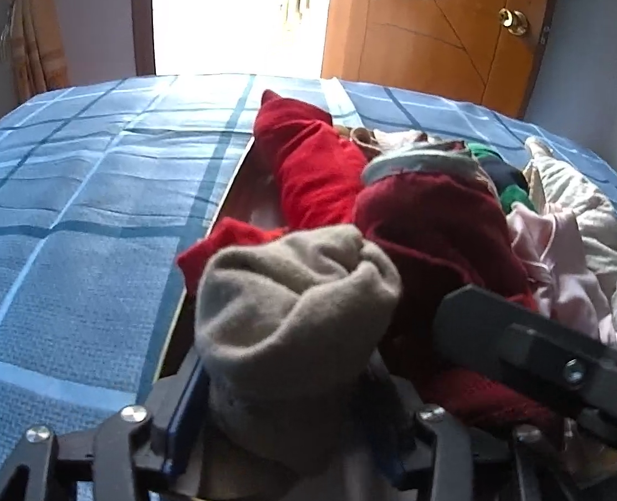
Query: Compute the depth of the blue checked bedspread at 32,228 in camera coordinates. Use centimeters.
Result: 17.7 cm
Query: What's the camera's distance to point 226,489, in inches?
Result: 3.2 in
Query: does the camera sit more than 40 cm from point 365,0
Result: yes
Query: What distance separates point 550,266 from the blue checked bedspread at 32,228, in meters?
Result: 0.305 m
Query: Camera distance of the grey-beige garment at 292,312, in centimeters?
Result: 7.0 cm
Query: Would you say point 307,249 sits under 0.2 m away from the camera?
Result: yes
